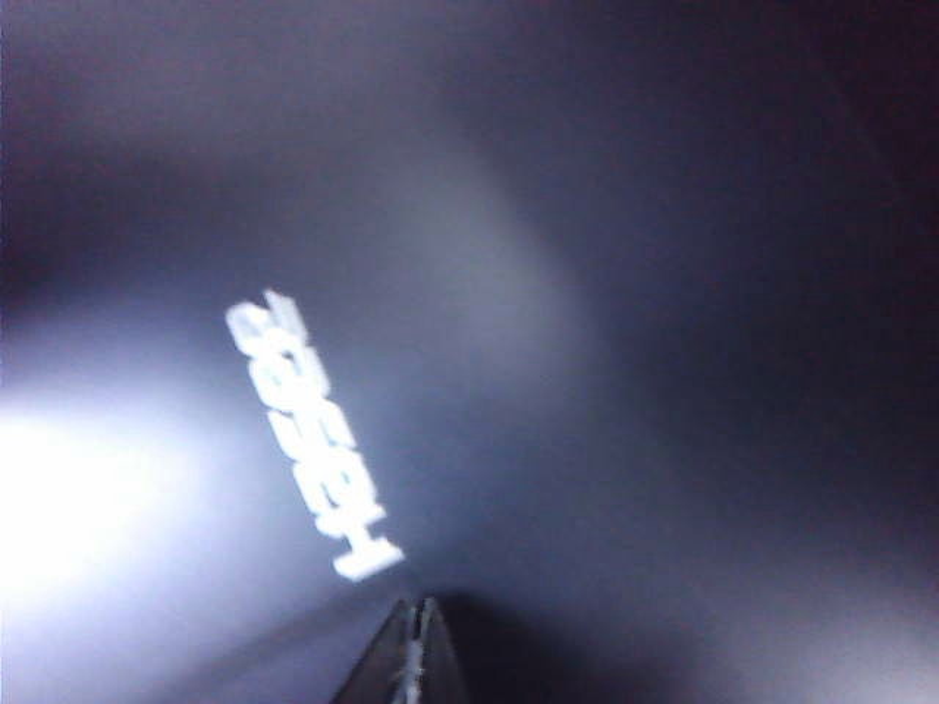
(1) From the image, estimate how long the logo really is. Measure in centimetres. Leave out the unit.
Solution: 5.1
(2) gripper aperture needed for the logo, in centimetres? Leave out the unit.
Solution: 1.2
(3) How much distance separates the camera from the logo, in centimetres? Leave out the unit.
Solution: 11.7
